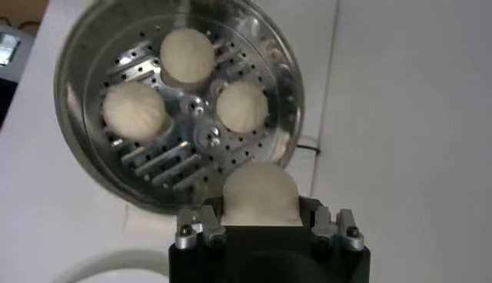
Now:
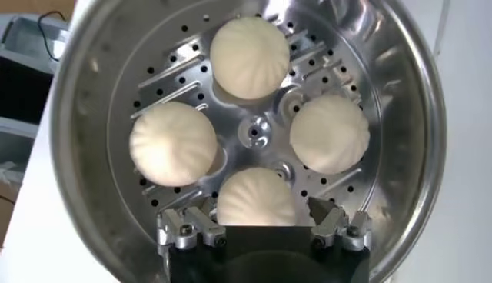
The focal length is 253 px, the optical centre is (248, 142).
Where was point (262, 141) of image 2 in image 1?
[199, 110]
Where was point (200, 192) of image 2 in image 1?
[153, 146]
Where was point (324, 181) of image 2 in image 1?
[241, 139]
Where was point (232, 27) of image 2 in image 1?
[175, 35]
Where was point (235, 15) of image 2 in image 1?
[176, 26]
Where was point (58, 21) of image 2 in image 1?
[3, 26]
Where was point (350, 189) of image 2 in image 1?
[259, 145]
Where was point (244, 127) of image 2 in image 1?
[185, 102]
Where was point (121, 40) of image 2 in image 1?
[97, 38]
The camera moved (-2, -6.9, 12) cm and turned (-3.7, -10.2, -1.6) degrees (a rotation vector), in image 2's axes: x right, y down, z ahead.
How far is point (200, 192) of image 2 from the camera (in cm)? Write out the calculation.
Match in image 1: (153, 146)
Lens distortion: small
Corrected for the turn = (153, 146) rotated by (3.7, 10.2, 1.6) degrees = (202, 128)
Disparity in y = 128 - 192 = -64 px
Pixels from centre = 128 - 142 = -14 px
Depth = (focal length * move down - pixels from centre * move ahead) / disparity = (253 * (-6.9) - (-14) * 12) / (-64) = (-1745.7 - (-168)) / (-64) = -1577.7 / (-64) = 24.7 cm
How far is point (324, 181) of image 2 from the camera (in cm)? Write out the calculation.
Match in image 1: (241, 139)
Lens distortion: small
Corrected for the turn = (241, 139) rotated by (3.7, 10.2, 1.6) degrees = (287, 123)
Disparity in y = 123 - 181 = -58 px
Pixels from centre = 123 - 142 = -19 px
Depth = (focal length * move down - pixels from centre * move ahead) / disparity = (253 * (-6.9) - (-19) * 12) / (-58) = (-1745.7 - (-228)) / (-58) = -1517.7 / (-58) = 26.2 cm
